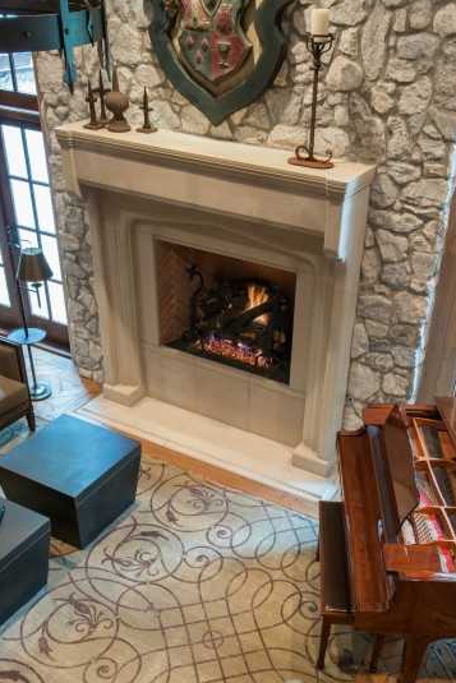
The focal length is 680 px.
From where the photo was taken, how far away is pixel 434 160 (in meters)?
3.35

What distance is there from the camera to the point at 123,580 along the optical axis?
11.3 feet

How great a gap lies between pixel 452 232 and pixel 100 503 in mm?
2356

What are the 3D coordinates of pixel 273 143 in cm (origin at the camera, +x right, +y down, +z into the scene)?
(25, -105, 378)

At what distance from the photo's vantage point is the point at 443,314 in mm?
3751

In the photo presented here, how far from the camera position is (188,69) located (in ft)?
12.7

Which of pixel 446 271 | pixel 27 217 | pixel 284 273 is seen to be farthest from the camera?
pixel 27 217

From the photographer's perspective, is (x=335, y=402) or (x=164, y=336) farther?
(x=164, y=336)

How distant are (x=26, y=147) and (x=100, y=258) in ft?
3.93

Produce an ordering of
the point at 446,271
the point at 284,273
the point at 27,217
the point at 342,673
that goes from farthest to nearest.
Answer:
1. the point at 27,217
2. the point at 284,273
3. the point at 446,271
4. the point at 342,673

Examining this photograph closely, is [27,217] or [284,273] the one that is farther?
[27,217]

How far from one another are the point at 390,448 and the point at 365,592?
2.29ft

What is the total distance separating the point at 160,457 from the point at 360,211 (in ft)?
6.61

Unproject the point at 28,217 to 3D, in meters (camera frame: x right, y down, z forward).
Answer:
(-1.50, -0.92, 5.36)

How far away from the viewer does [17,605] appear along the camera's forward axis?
3.24 metres

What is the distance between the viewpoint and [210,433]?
4577mm

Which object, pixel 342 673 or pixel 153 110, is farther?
pixel 153 110

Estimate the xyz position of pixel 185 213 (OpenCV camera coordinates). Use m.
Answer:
(-0.24, -0.73, 4.09)

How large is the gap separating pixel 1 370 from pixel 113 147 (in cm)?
159

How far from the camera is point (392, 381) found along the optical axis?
3.88 metres

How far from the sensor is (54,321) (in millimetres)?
5627

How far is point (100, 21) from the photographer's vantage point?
2614 mm

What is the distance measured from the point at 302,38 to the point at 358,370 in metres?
1.75
